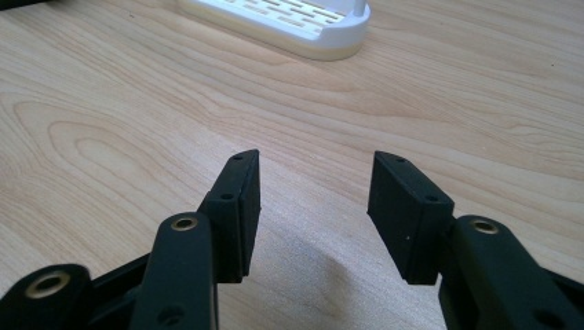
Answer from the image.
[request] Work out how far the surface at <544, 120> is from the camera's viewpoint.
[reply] Its depth is about 190 millimeters.
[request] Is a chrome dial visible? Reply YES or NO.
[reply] NO
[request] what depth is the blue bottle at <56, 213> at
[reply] This photo doesn't show any blue bottle.
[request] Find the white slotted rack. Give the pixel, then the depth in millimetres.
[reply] <289, 21>, 224 millimeters
